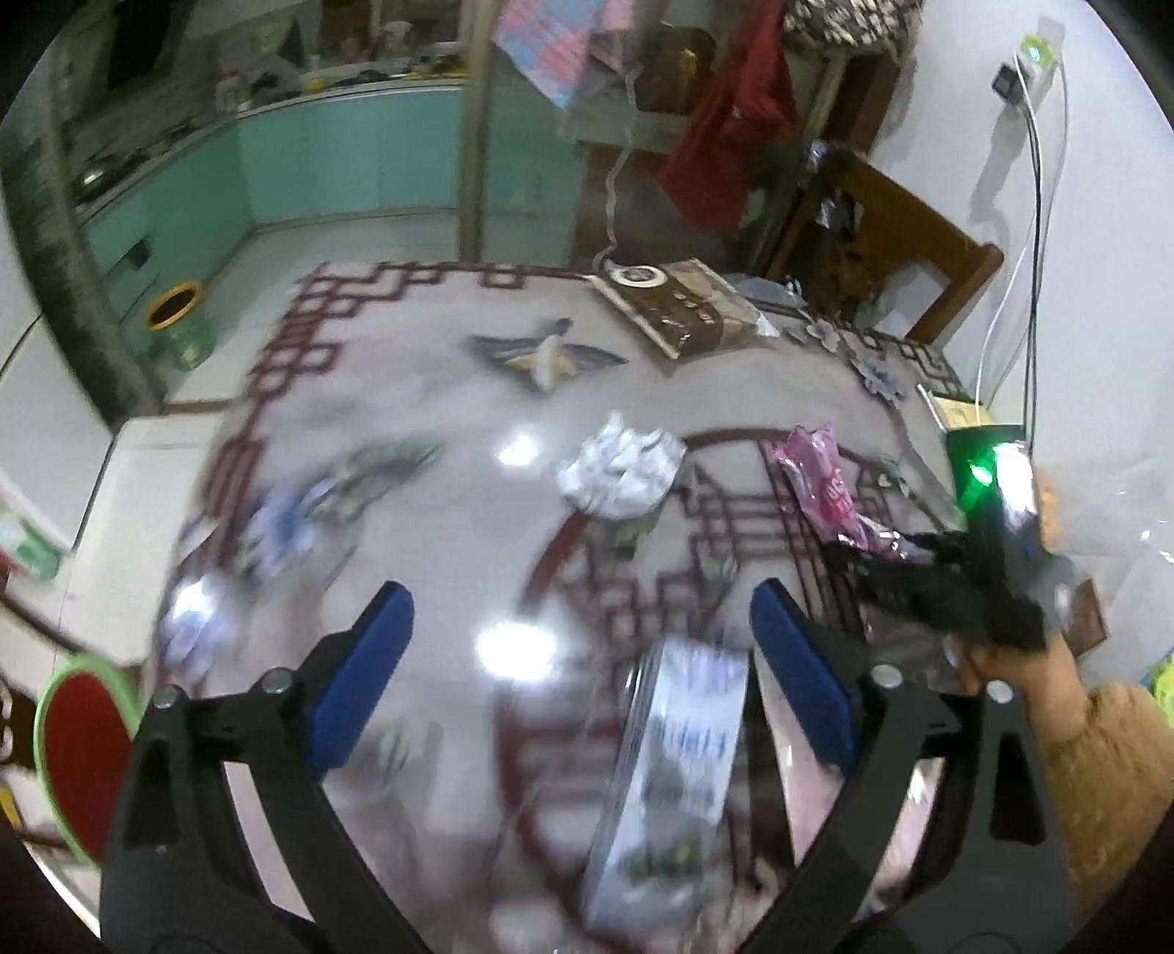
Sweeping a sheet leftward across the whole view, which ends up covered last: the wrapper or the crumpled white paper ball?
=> the crumpled white paper ball
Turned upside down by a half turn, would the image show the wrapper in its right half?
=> no
